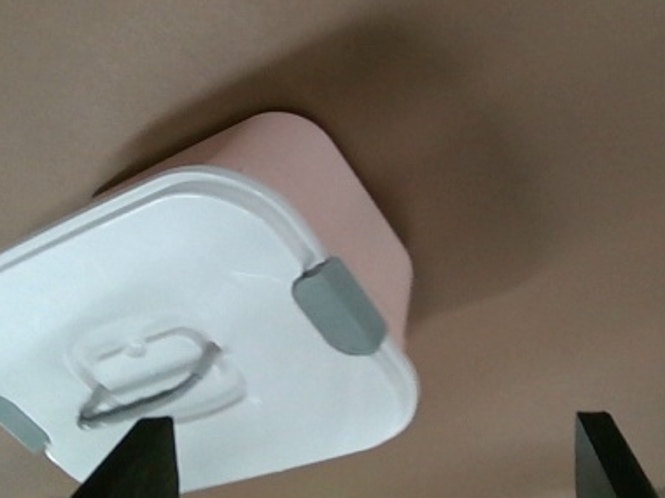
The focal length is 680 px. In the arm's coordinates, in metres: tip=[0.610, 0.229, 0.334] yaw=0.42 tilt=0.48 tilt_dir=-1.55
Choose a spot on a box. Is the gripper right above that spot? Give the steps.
Box: at (191, 317)
Where the gripper would land: (497, 6)
Error right in the picture ≈ -0.170 m
Error up in the picture ≈ -0.157 m
Picture right, in the arm's axes = (cos(yaw), sin(yaw)) = (cos(0.42), sin(0.42)) = (0.913, 0.408)
Picture up, in the arm's axes = (-sin(yaw), cos(yaw)) = (-0.408, 0.913)
Move = error right · picture right + error up · picture up = -0.170 · (0.913, 0.408) + (-0.157) · (-0.408, 0.913) = (-0.091, -0.213) m
Target = tip + move = (0.610, 0.229) + (-0.091, -0.213) = (0.519, 0.016) m
Length of the move = √((-0.091)² + (-0.213)²) = 0.232 m
Lined up (within 0.02 m)? 0.232 ≥ 0.02, so no
